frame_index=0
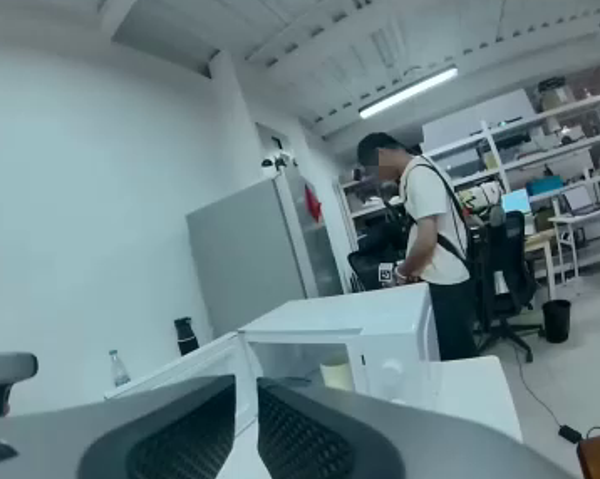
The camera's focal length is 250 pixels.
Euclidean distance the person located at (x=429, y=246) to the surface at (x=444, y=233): 9.7 centimetres
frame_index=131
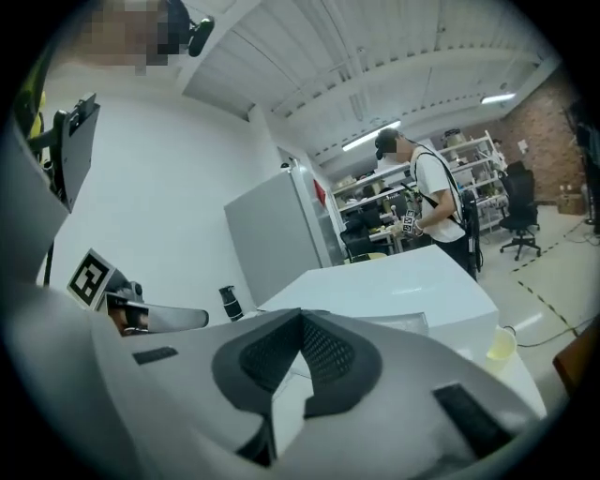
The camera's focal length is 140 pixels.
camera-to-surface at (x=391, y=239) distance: 223.6 centimetres
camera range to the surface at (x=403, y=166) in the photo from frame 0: 125.6 centimetres
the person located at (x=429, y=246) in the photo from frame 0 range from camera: 113.3 centimetres
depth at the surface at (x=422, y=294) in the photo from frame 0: 56.4 centimetres
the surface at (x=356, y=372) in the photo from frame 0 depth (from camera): 47.9 centimetres
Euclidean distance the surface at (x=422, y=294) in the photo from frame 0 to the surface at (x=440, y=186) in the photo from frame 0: 77.2 centimetres
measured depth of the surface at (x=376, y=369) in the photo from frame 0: 42.8 centimetres
